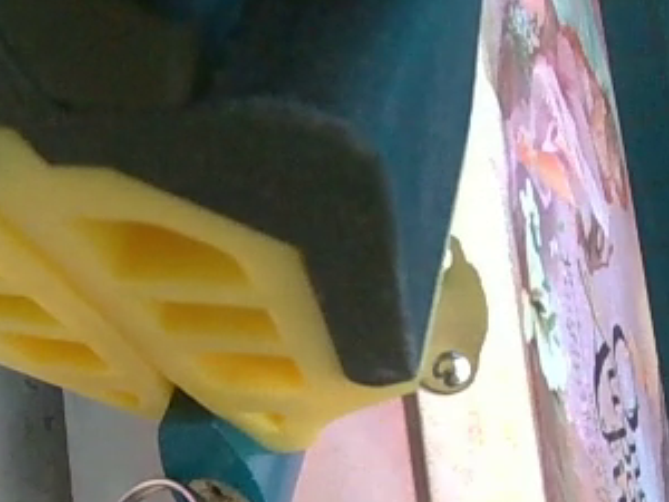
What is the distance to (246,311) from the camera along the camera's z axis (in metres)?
0.06

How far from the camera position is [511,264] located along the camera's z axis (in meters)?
0.13

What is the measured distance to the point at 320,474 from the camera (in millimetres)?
128

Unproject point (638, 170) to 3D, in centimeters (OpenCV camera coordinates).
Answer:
(17.9, -4.6, 55.7)

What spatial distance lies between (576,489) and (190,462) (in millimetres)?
72

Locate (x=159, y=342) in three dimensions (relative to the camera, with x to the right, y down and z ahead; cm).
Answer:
(-1.5, 0.8, 7.1)

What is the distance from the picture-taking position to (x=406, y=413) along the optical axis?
125mm

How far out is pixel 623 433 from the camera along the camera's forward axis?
0.636 ft

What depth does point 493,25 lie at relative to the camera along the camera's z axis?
0.14 meters

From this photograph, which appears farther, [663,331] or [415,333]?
[663,331]

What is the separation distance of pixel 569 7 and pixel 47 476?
0.16 meters

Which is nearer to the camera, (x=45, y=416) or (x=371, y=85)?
(x=371, y=85)

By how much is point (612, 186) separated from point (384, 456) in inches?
5.56

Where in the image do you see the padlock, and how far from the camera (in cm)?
(224, 458), 9.2 cm

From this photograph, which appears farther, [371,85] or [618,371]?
[618,371]

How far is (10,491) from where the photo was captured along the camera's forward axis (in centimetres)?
16.8

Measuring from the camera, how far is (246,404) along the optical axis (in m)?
0.08
